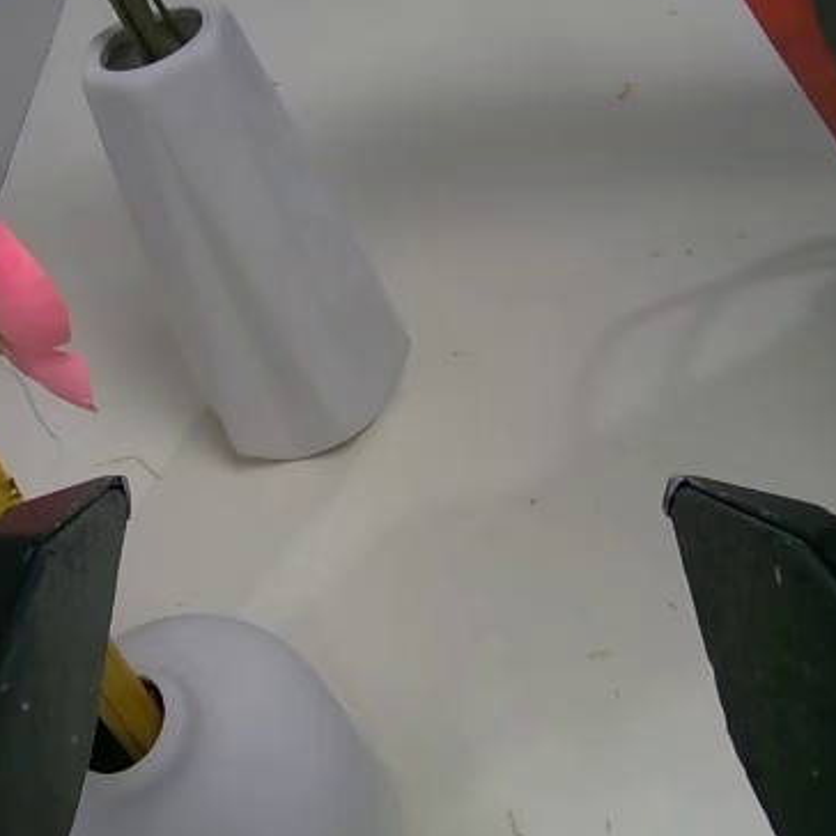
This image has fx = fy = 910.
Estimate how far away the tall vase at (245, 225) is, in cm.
27.4
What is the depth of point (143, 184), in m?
0.242
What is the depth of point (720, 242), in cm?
31.8
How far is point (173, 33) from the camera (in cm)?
22.9
